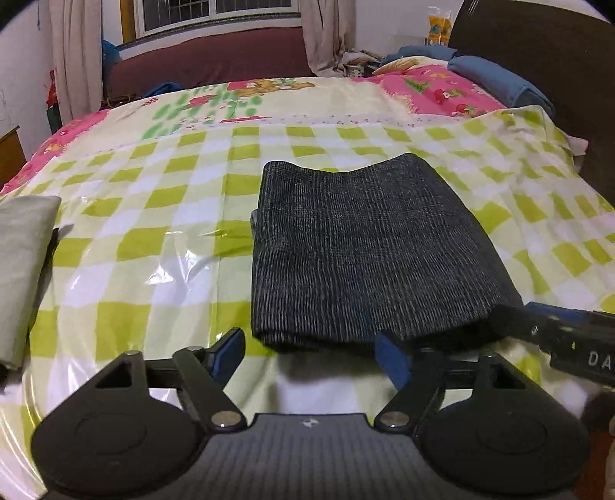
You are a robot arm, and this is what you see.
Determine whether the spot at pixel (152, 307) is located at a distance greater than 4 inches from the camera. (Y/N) Y
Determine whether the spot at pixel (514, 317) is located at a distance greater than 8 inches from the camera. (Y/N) N
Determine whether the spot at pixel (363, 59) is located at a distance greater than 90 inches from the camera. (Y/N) N
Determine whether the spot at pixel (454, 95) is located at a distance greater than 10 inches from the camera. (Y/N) Y
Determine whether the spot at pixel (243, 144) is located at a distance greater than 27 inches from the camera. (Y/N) N
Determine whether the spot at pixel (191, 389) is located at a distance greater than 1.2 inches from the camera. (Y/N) Y
